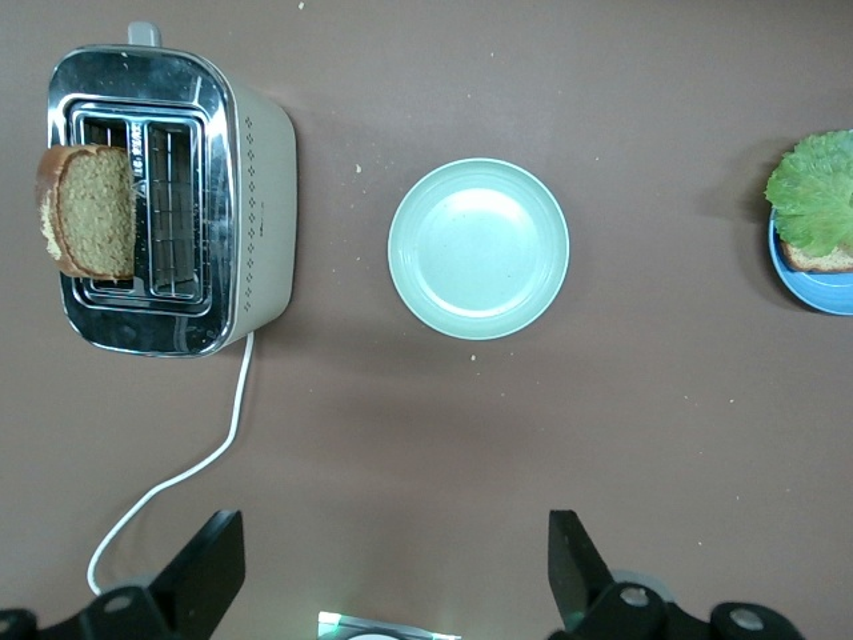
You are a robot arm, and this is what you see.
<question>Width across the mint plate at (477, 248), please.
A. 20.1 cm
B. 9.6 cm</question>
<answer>A</answer>
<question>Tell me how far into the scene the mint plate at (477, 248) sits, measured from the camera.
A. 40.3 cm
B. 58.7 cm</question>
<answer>B</answer>
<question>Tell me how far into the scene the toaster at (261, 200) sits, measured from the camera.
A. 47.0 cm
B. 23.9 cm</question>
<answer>A</answer>
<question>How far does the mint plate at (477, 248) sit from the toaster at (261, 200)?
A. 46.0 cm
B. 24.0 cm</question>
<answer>B</answer>
